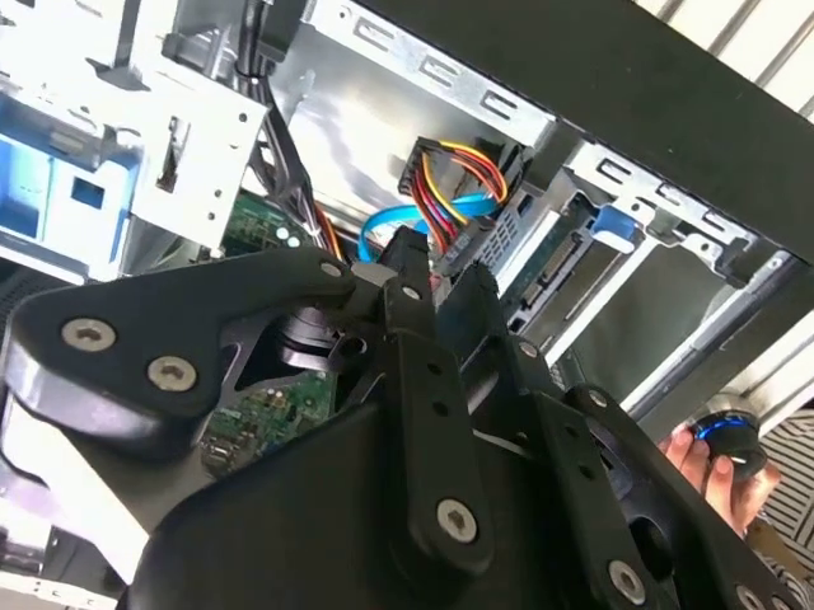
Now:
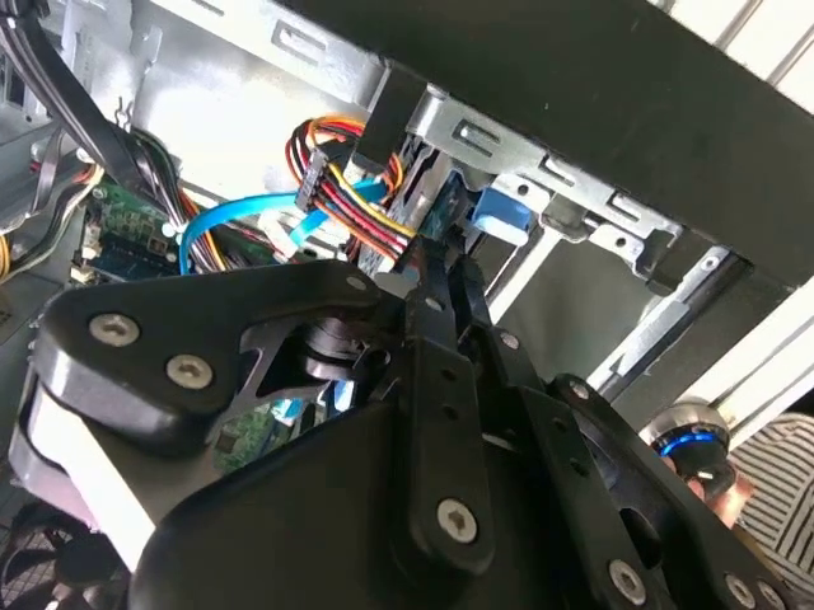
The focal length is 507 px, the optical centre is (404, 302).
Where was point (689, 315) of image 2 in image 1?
[758, 303]
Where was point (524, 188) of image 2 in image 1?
[636, 206]
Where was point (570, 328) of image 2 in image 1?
[641, 318]
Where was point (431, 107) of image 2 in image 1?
[583, 149]
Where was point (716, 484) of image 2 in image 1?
[747, 468]
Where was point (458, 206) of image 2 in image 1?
[577, 218]
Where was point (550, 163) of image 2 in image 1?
[664, 189]
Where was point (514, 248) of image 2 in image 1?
[617, 253]
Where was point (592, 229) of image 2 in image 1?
[680, 237]
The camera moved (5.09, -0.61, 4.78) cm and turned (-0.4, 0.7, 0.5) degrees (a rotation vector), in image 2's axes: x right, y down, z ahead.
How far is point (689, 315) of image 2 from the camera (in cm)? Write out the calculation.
Same point in image 1: (758, 303)
Lens distortion: small
With the camera's turn undone = (758, 303) rotated by (0.4, -0.7, -0.5) degrees = (749, 296)
Parallax in x = 749 - 689 = 60 px
Pixels from centre = 749 - 404 = 345 px
Depth = (focal length · move right - pixels from centre · move ahead) / parallax = (507 · 5.09 - 345 · 4.78) / 60 = (2580.63 - 1649.1) / 60 = 931.53 / 60 = 15.5 cm
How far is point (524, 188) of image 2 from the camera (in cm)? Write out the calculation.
Same point in image 1: (636, 206)
Lens distortion: small
With the camera's turn undone = (636, 206) rotated by (0.4, -0.7, -0.5) degrees = (628, 201)
Parallax in x = 628 - 524 = 104 px
Pixels from centre = 628 - 404 = 224 px
Depth = (focal length · move right - pixels from centre · move ahead) / parallax = (507 · 5.09 - 224 · 4.78) / 104 = (2580.63 - 1070.72) / 104 = 1509.91 / 104 = 14.5 cm
